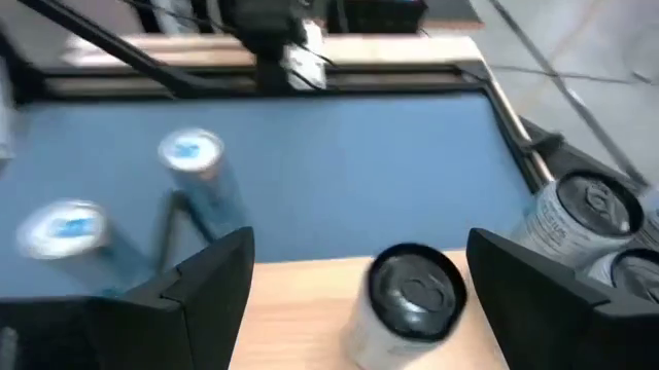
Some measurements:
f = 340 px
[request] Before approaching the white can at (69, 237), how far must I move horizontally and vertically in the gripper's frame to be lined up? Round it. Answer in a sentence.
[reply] Go 8 inches left and 3 inches down.
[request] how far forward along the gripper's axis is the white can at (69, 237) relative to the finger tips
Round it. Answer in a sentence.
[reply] It's 5 inches.
